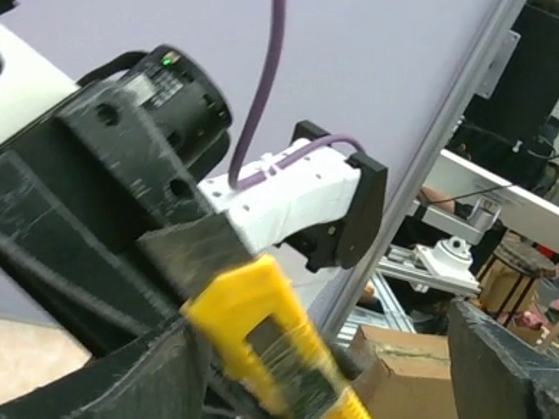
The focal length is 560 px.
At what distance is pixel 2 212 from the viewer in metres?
0.173

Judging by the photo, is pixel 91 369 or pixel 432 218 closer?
pixel 91 369

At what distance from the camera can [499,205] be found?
0.999m

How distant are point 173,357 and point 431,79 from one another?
80.9cm

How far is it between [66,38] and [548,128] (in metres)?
0.757

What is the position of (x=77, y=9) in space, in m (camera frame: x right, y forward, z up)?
(-0.244, 0.712, 0.241)

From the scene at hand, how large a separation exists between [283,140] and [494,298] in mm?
2396

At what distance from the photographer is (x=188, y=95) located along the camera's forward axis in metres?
0.202

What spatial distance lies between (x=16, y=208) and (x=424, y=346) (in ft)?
2.763

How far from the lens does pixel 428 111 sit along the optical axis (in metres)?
0.871

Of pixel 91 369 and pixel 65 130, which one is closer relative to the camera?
pixel 91 369

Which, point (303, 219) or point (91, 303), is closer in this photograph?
point (91, 303)

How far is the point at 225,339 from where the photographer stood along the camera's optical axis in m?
0.129

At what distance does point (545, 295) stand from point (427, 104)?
358.3 centimetres

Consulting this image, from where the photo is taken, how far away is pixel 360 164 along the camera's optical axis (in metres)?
0.475

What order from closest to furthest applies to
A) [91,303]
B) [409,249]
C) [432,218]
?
[91,303] < [432,218] < [409,249]

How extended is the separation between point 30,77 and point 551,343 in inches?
131.95

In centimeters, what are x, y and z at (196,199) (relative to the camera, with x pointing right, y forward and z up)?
(-2.7, 18.9, 0.3)

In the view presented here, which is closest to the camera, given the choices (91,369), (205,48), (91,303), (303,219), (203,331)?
(91,369)

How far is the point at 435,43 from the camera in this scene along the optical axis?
0.822m

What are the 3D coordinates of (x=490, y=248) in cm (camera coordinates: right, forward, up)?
(69.1, 179.2, -12.7)

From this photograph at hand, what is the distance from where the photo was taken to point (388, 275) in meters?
1.466

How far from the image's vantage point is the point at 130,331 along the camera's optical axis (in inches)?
7.18
